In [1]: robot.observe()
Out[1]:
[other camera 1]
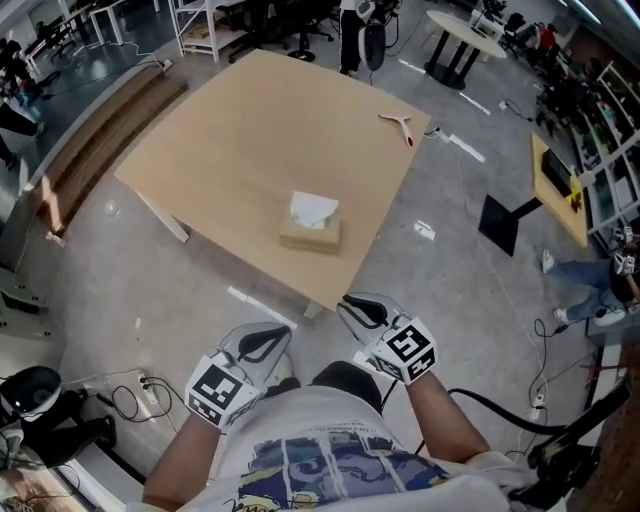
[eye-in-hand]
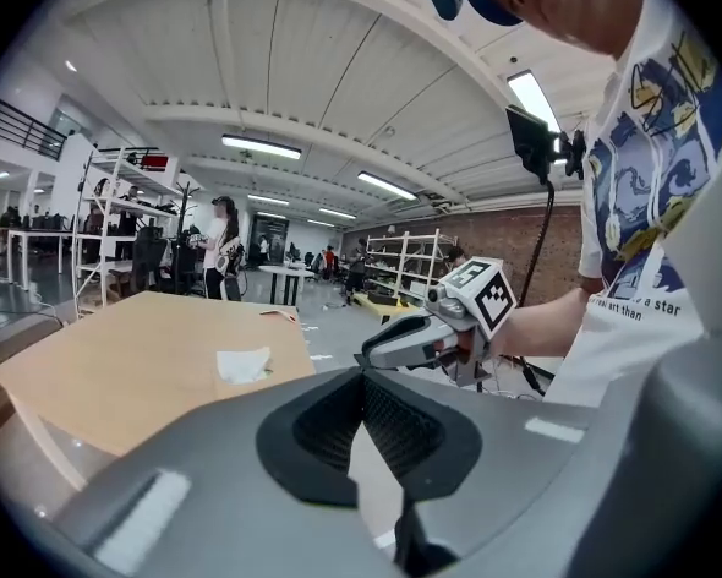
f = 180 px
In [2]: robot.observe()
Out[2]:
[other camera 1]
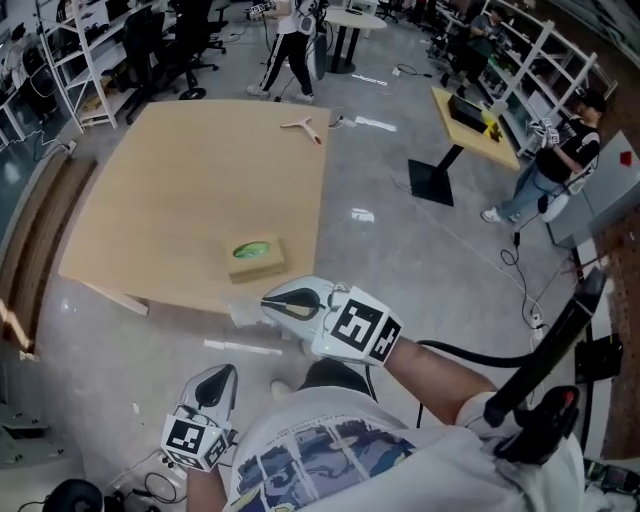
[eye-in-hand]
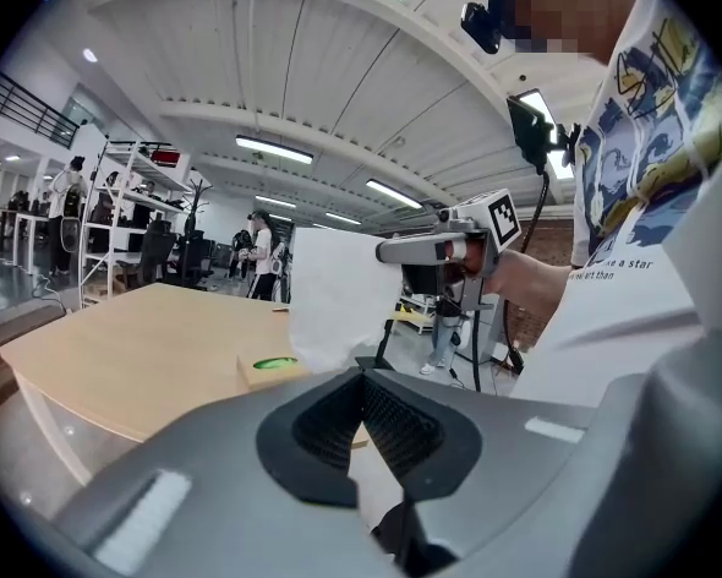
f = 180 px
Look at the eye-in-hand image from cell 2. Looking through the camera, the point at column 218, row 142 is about 8 feet away.
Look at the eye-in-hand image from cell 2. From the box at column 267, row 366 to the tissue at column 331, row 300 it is 1 foot.
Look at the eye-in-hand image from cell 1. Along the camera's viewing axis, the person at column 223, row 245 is 5 feet out.
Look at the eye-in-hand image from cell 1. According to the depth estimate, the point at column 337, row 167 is 10 feet from the camera.
